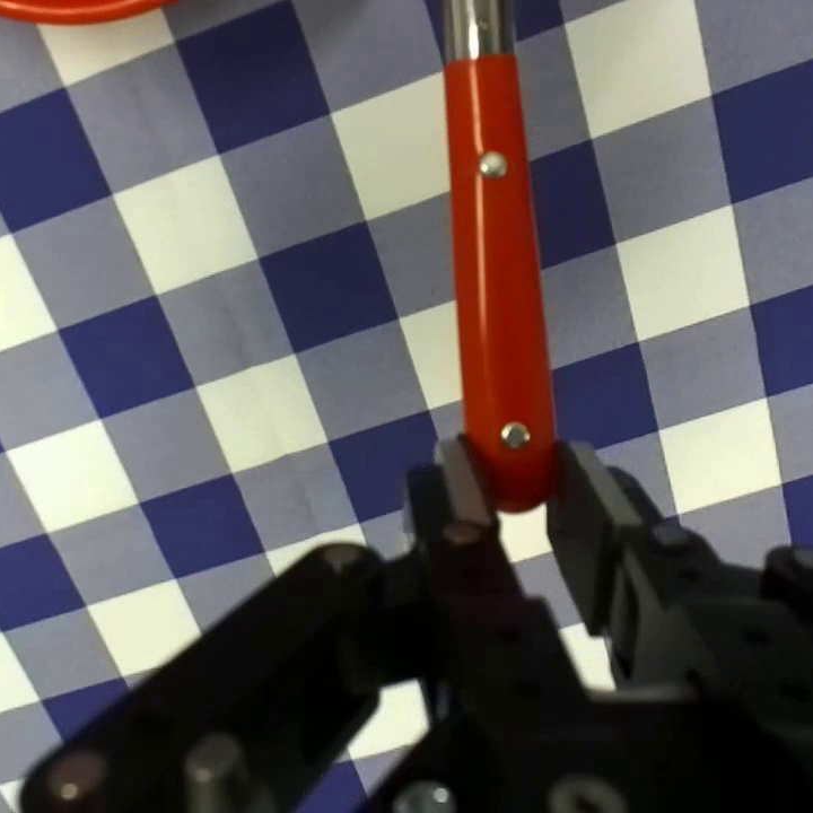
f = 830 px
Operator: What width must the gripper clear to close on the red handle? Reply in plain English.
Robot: Best guess: 0.6 inches.
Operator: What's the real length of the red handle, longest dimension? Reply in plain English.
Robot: Around 3.6 inches, longest side.
